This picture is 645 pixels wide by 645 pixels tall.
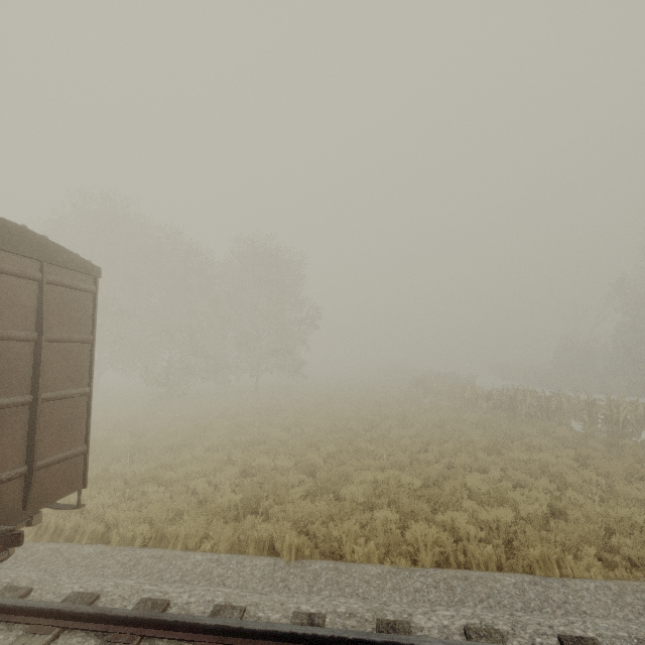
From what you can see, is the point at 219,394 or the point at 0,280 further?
the point at 219,394

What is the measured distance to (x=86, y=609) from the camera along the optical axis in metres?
3.92

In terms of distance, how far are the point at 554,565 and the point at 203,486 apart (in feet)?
25.3

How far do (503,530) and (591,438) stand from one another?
30.4ft

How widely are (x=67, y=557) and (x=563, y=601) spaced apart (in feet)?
25.6

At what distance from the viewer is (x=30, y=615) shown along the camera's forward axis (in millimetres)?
3992

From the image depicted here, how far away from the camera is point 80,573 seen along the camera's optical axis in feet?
16.8

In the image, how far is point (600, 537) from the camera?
6223 mm

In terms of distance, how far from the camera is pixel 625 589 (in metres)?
4.71

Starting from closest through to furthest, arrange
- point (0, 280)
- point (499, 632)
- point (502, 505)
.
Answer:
point (499, 632)
point (0, 280)
point (502, 505)

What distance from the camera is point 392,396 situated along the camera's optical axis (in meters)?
26.2

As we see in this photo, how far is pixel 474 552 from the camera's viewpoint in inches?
230

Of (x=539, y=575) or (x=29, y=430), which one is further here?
(x=539, y=575)

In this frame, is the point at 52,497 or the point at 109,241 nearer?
the point at 52,497

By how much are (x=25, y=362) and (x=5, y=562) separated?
3846 mm

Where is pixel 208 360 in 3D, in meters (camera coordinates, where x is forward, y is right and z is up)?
(25.23, -8.95, -2.96)

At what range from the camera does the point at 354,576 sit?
4.99m

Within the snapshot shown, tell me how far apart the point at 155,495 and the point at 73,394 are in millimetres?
4414

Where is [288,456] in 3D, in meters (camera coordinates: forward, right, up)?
(11.75, -1.23, -4.87)

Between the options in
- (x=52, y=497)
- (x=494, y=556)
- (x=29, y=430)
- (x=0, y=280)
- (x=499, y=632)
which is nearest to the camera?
(x=499, y=632)

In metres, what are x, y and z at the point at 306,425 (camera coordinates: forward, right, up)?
(15.30, -0.74, -4.90)

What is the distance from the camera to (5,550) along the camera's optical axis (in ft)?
14.3
